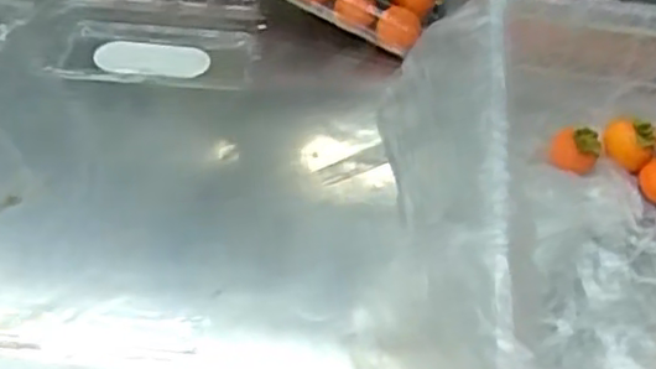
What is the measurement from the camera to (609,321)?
0.726m

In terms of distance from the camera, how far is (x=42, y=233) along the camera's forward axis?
0.777 meters

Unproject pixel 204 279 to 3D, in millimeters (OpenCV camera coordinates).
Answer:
(-121, 93, 763)

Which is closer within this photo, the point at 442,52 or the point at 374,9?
the point at 442,52

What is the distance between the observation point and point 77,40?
961 mm

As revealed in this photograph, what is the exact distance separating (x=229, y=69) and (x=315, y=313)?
34.8 cm

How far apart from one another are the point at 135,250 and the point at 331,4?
1.303ft

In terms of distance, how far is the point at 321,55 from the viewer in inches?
39.82

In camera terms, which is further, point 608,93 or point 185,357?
point 608,93

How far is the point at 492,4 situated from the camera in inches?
31.06

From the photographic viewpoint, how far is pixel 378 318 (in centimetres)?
68.9

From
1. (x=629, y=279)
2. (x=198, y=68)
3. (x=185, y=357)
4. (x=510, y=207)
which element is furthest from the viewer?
(x=198, y=68)

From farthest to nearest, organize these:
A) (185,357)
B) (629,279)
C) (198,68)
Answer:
(198,68)
(629,279)
(185,357)

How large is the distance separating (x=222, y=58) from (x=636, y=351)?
57.4 cm

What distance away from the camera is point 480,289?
1.797ft

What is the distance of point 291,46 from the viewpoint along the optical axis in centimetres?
101.7

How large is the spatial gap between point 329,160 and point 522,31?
0.248 m

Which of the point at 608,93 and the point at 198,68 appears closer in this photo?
the point at 608,93

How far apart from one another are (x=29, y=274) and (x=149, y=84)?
0.292 meters

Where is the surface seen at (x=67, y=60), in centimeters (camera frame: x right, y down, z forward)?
(-31.0, -14.7, 92.9)

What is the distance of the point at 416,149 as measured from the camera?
0.866 m

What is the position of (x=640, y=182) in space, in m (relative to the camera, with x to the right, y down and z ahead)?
(0.333, -0.001, 0.844)

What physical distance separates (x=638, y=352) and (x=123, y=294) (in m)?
0.480
